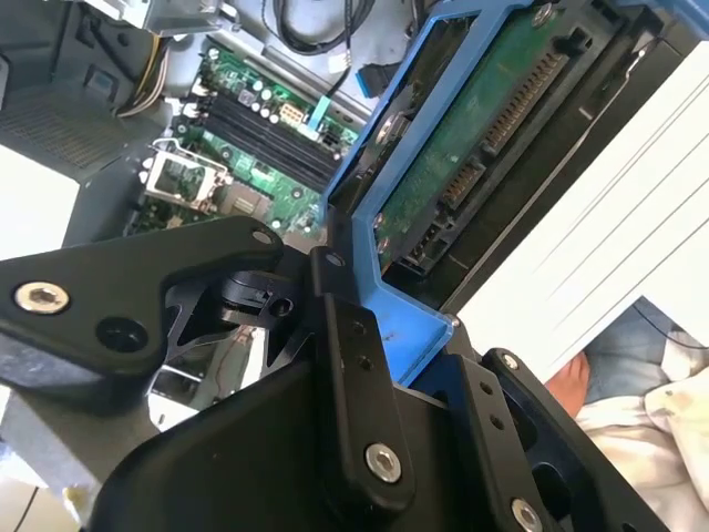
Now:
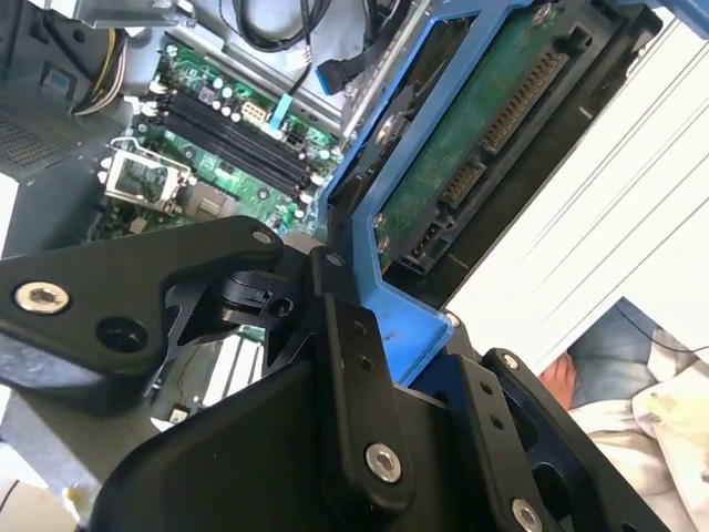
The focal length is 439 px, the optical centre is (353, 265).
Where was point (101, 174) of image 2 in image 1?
[142, 174]
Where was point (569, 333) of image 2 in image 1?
[587, 332]
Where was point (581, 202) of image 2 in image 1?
[605, 202]
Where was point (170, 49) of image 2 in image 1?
[211, 52]
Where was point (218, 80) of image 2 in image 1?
[258, 82]
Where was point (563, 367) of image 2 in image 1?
[577, 364]
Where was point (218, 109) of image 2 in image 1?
[257, 110]
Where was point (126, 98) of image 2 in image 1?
[167, 99]
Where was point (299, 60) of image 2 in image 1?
[339, 63]
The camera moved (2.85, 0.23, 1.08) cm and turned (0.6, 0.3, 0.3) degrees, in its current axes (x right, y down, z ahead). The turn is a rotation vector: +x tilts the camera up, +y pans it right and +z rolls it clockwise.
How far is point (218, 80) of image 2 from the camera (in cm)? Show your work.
Match in image 1: (258, 82)
Lens distortion: small
Corrected for the turn = (258, 82) rotated by (-0.6, -0.3, -0.3) degrees = (255, 88)
Disparity in x = 255 − 218 = 37 px
Pixels from centre = 255 − 353 = -98 px
Depth = (focal length × move right − pixels from centre × move ahead) ÷ disparity = (439 × 2.85 − (-98) × 1.08) ÷ 37 = (1251.15 − (-105.84)) ÷ 37 = 1356.99 ÷ 37 = 36.7 cm
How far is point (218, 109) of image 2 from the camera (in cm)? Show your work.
Match in image 1: (257, 110)
Lens distortion: small
Corrected for the turn = (257, 110) rotated by (-0.6, -0.3, -0.3) degrees = (254, 115)
Disparity in x = 254 − 218 = 36 px
Pixels from centre = 254 − 353 = -99 px
Depth = (focal length × move right − pixels from centre × move ahead) ÷ disparity = (439 × 2.85 − (-99) × 1.08) ÷ 36 = (1251.15 − (-106.92)) ÷ 36 = 1358.07 ÷ 36 = 37.7 cm
